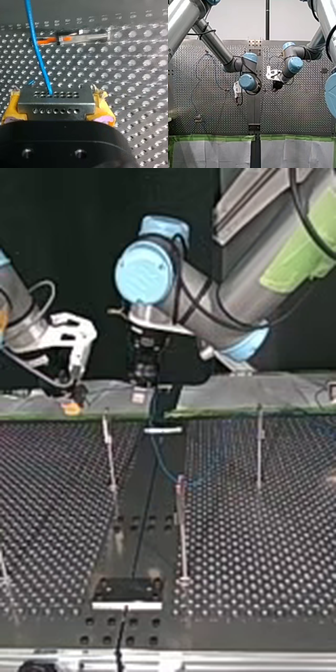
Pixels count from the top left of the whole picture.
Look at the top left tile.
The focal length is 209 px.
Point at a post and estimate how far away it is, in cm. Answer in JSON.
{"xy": [89, 33], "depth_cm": 32.7}
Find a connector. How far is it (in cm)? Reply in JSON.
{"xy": [54, 105], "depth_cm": 11.9}
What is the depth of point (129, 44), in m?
0.30
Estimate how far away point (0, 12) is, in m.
0.40
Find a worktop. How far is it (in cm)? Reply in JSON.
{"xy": [152, 87], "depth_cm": 30.1}
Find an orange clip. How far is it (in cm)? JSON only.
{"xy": [45, 41], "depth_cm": 36.7}
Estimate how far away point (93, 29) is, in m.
0.32
